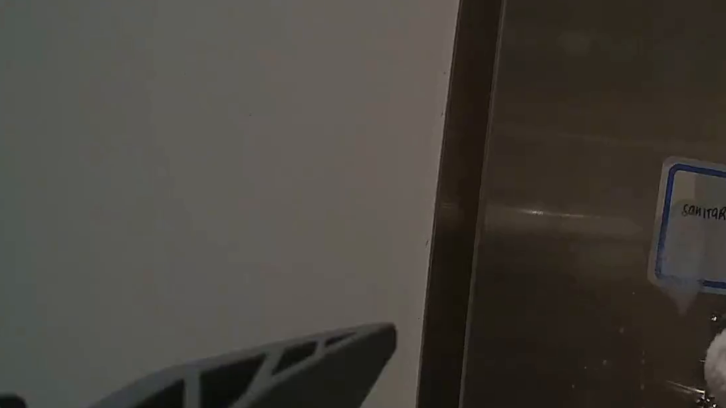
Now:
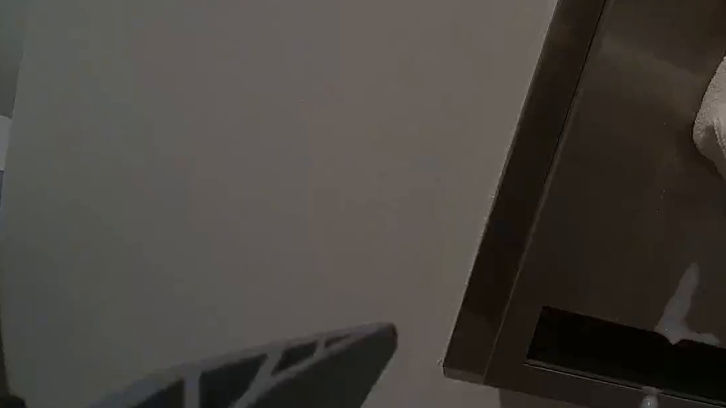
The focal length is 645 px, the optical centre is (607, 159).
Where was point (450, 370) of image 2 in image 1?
out of view
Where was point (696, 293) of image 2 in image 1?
out of view
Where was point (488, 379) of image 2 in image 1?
out of view
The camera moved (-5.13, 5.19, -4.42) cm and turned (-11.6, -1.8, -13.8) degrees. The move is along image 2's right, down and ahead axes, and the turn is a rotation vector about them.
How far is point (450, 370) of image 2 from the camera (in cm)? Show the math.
In image 1: out of view, so can't triangulate
Estimated depth ≈ 36.5 cm
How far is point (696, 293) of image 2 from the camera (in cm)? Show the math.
In image 1: out of view, so can't triangulate
Estimated depth ≈ 35.2 cm
